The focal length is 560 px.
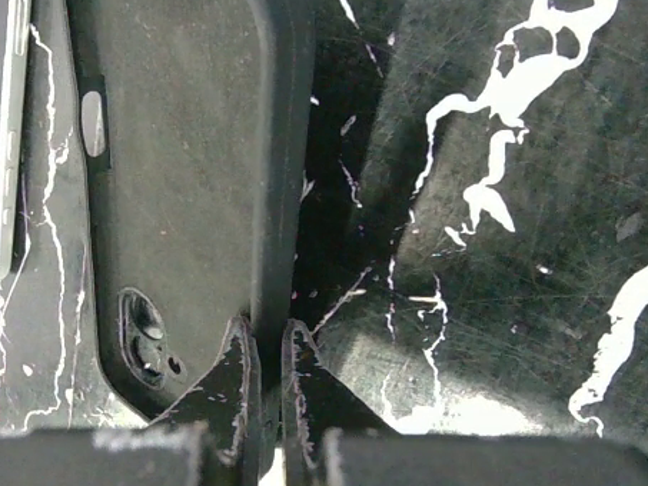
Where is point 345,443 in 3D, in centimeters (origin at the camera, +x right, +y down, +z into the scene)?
(0.1, 1.2, 3.4)

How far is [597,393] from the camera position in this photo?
0.131 meters

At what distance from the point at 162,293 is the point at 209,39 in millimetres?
80

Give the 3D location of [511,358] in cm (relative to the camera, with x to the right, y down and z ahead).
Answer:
(4.5, 2.8, 13.8)

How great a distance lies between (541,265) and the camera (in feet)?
0.426

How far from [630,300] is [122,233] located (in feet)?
0.426

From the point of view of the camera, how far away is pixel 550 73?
0.394 feet

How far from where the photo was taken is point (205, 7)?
0.346ft

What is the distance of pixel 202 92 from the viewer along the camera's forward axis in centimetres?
11.5

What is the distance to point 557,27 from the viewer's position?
11.8 cm

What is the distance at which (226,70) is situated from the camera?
0.109m

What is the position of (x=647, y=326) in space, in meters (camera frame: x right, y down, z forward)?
(0.068, 0.018, 0.123)

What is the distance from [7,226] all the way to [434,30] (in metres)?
0.172

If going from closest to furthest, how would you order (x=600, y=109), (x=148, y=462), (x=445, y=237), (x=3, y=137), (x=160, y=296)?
1. (x=148, y=462)
2. (x=600, y=109)
3. (x=445, y=237)
4. (x=160, y=296)
5. (x=3, y=137)

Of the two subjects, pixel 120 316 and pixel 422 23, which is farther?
pixel 120 316

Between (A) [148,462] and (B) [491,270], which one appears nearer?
(A) [148,462]

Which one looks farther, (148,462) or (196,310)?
(196,310)

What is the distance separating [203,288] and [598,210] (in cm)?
9.4

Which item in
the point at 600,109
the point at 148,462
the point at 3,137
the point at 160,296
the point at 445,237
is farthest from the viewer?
the point at 3,137

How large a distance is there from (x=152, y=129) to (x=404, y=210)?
64 millimetres

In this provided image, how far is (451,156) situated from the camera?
0.133 metres

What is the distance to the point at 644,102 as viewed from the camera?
0.114 metres

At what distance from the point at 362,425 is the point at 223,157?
0.212ft
